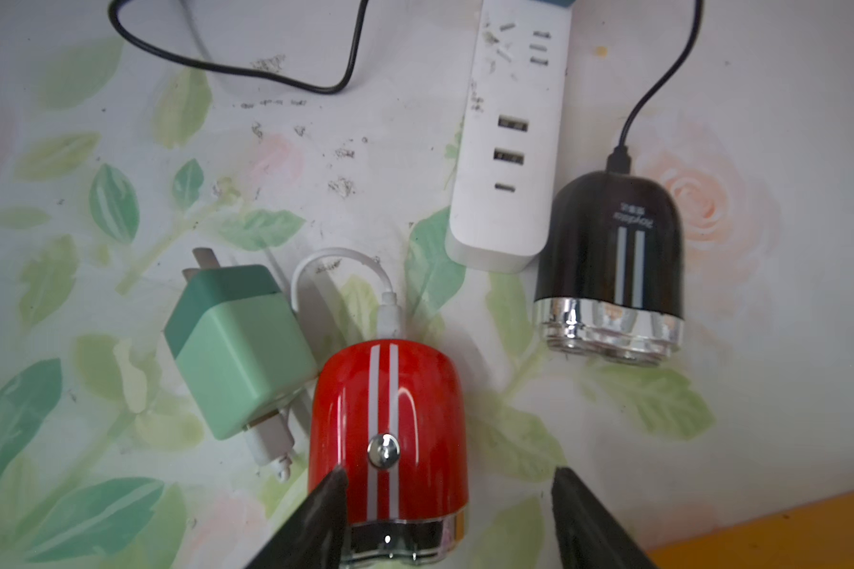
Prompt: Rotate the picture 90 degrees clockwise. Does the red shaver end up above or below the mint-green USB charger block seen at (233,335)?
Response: Below

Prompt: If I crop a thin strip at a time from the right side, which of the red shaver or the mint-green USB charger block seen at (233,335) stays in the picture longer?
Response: The mint-green USB charger block

